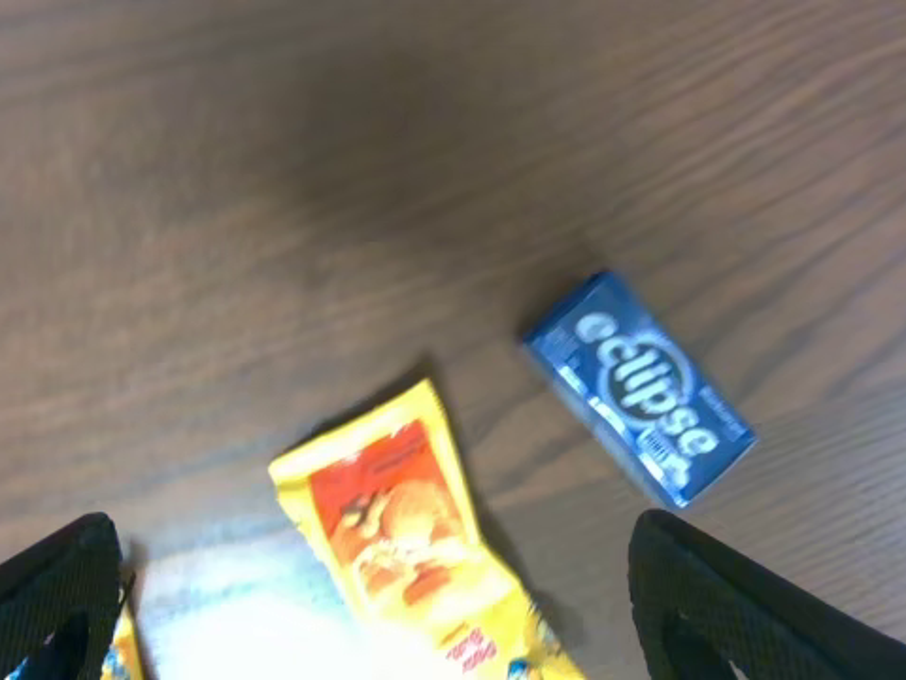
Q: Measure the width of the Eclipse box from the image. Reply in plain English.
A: Around 4.0 cm across.
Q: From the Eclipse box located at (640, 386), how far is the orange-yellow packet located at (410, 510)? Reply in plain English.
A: approx 8.8 cm
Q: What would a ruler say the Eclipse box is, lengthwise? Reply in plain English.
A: Around 7.8 cm long.
